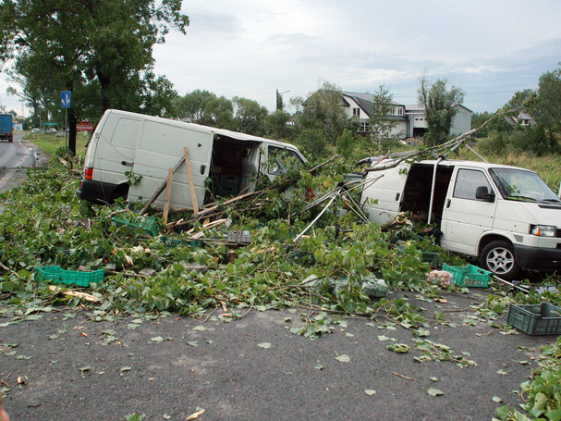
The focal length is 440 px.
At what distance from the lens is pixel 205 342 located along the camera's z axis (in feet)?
14.3

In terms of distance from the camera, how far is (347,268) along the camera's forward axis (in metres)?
5.82

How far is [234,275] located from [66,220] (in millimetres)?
3730

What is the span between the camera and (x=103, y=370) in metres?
3.70

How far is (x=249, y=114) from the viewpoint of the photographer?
194 ft

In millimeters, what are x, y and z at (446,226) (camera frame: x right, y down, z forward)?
(3090, 291, 8093)

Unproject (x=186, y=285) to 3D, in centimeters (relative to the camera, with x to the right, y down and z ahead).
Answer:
(-117, 93, 538)

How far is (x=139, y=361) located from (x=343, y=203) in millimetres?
5481

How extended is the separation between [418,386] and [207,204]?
20.9 ft

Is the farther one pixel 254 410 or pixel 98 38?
pixel 98 38

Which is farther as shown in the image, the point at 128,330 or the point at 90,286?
the point at 90,286

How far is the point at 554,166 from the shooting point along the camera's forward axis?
1033 inches

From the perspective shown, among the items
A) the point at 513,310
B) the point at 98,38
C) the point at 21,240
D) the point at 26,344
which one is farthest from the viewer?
the point at 98,38

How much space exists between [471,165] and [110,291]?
6.44 m

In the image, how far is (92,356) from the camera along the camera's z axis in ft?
12.9

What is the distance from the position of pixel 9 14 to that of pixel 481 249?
2268 centimetres

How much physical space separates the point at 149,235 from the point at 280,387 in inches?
174

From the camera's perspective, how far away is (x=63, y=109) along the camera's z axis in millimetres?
21570

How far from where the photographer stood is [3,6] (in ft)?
66.5

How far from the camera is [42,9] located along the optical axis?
66.8 feet

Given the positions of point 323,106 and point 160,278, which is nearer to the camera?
point 160,278

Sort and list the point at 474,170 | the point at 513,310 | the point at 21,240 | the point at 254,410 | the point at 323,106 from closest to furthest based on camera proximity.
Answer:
the point at 254,410 < the point at 513,310 < the point at 21,240 < the point at 474,170 < the point at 323,106

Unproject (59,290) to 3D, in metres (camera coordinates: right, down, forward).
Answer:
(-2.61, 0.95, 5.13)
